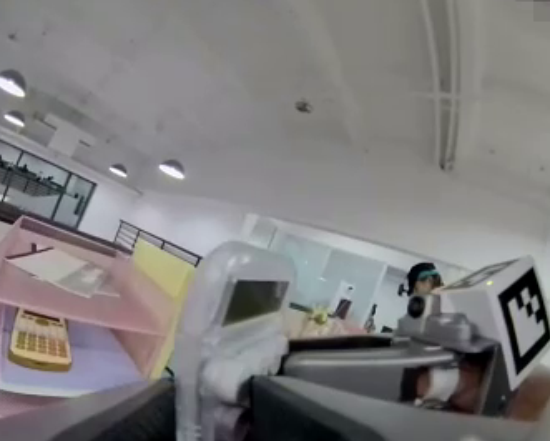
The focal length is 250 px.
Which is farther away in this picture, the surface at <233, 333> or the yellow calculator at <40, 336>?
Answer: yellow calculator at <40, 336>
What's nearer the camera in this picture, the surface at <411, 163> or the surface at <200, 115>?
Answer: surface at <411, 163>
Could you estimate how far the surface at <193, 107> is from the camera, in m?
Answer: 4.2
